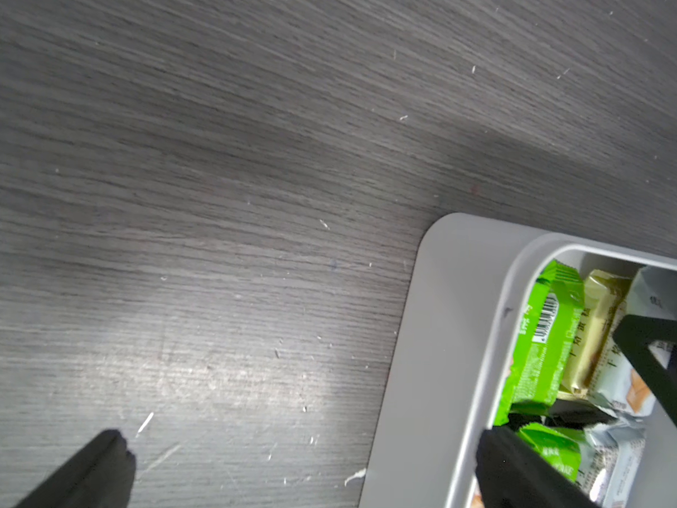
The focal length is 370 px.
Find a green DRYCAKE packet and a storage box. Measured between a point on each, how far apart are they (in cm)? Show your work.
Green DRYCAKE packet: at (556, 297), depth: about 19.1 cm
Storage box: at (482, 258), depth: about 14.4 cm
Offset in the image plane: about 6.6 cm
Depth offset = 19.1 - 14.4 = 4.7 cm
Distance = sqrt(offset in the image plane^2 + depth offset^2) = sqrt(6.6^2 + 4.7^2) = 8.1 cm
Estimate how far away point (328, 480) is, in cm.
18.8
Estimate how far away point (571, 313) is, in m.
0.195
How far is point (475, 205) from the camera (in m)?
0.188
